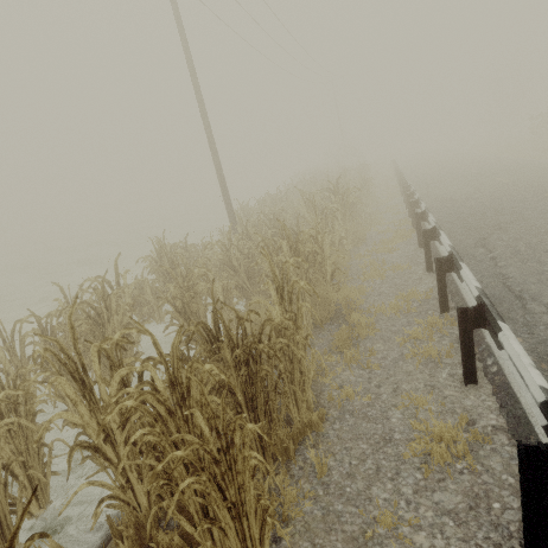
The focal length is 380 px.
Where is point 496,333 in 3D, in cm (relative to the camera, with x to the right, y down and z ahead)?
(210, 55, 376)

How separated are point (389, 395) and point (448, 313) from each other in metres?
2.24

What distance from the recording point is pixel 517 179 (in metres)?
15.9

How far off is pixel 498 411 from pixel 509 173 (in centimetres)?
1781

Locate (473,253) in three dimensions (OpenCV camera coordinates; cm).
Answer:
(421, -48, 820)

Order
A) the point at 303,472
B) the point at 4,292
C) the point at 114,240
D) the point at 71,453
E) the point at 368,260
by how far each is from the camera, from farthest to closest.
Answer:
the point at 114,240 > the point at 4,292 > the point at 368,260 > the point at 303,472 > the point at 71,453

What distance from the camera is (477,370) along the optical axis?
15.2ft

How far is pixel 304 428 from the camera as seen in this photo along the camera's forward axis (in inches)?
163

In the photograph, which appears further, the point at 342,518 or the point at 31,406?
the point at 31,406

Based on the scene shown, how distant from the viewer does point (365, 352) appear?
5.52 metres

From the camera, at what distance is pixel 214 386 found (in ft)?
13.5

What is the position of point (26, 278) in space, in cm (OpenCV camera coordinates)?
(-1309, 16, 1966)

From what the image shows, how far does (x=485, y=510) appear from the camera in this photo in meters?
3.09

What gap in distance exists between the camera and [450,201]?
1435cm

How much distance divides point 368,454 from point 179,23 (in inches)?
551

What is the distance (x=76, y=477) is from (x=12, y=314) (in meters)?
10.5

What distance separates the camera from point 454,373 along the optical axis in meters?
4.70

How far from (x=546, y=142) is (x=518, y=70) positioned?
2703 centimetres

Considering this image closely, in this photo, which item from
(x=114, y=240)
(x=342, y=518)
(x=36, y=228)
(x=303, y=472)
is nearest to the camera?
(x=342, y=518)

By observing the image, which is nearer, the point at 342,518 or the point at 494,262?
the point at 342,518

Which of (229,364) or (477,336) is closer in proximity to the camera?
(229,364)
